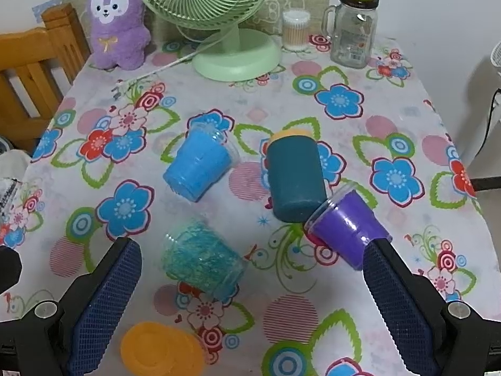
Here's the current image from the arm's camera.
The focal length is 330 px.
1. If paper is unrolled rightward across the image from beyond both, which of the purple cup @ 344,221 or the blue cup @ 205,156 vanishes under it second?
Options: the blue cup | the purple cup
the purple cup
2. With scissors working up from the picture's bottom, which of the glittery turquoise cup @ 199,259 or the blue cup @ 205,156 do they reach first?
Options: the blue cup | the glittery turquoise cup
the glittery turquoise cup
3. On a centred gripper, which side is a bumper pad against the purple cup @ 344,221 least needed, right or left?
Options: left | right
left
